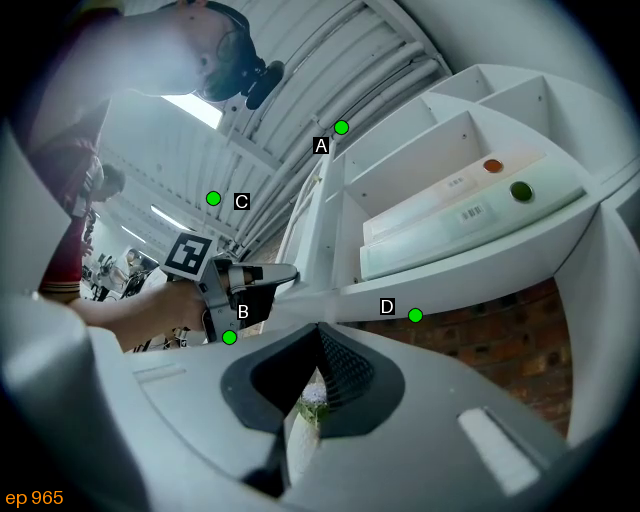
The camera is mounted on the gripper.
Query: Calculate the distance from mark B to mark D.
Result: 16.0 in.
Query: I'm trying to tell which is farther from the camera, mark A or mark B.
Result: Mark A.
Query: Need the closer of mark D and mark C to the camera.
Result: Mark D.
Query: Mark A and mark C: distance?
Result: 89.2 in.
